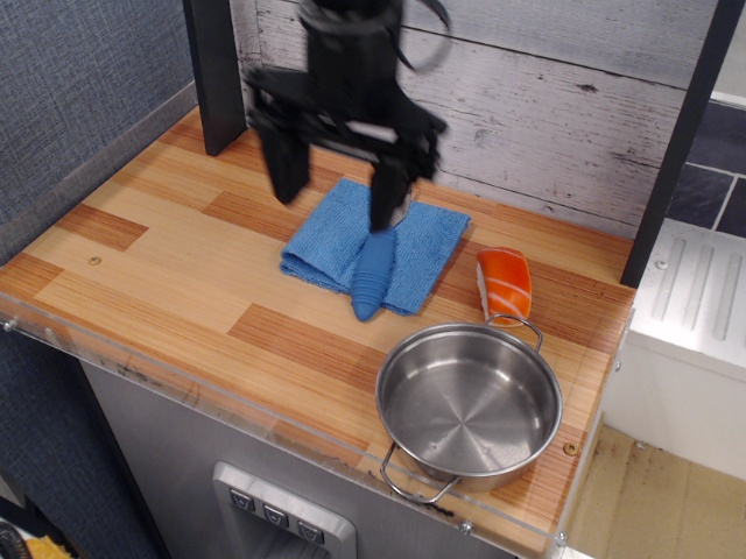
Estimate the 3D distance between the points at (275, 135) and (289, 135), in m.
0.007
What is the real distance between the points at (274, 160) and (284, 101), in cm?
2.9
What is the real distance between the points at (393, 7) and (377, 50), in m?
0.021
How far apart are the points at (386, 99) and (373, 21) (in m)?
0.048
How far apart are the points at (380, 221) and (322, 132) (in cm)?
5.3
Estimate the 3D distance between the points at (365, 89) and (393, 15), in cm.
3.6
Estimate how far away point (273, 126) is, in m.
0.344
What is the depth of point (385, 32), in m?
0.315
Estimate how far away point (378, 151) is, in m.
0.339
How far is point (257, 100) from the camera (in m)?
0.352
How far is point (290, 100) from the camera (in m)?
0.334
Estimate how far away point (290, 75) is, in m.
0.347
